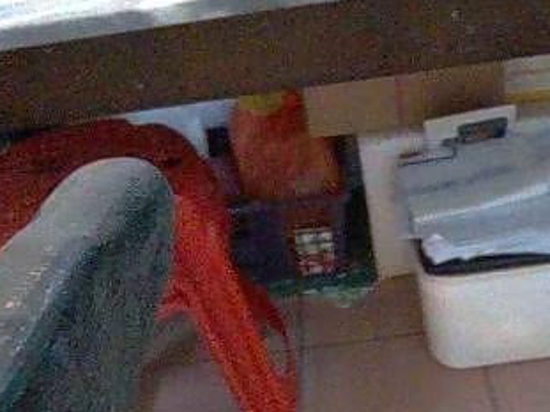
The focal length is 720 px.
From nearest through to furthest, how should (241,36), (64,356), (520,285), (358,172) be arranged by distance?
(64,356) < (241,36) < (520,285) < (358,172)

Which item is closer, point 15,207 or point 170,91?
point 170,91

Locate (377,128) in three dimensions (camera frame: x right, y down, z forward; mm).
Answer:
(159, -120, 1092)

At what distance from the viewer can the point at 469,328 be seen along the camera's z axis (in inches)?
40.70

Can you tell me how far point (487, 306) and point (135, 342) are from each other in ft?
3.183

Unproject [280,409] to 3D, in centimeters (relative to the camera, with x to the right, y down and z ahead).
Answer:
(0.9, 25.8, 93.7)

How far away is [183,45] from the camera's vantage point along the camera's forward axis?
52.9cm

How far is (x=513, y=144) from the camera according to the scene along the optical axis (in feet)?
3.378

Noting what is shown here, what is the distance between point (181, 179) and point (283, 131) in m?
0.374

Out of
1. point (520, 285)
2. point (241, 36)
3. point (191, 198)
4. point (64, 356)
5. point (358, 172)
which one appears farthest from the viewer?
point (358, 172)

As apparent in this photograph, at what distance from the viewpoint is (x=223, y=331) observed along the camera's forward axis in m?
0.833

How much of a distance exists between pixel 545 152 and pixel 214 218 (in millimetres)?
501

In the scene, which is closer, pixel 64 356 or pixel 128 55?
pixel 64 356

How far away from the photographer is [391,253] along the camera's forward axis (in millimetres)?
1230

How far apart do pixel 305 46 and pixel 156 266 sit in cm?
45.0

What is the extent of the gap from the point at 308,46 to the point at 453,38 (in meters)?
0.108

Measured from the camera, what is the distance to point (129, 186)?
9.3 centimetres

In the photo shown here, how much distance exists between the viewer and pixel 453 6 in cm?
50.1

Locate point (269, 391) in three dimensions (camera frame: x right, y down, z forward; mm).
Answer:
(-4, 229, 912)

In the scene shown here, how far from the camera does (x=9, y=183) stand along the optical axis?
85.0 centimetres

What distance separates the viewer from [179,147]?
84.3 centimetres

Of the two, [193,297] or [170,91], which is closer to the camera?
[170,91]

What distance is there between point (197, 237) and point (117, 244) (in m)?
0.696
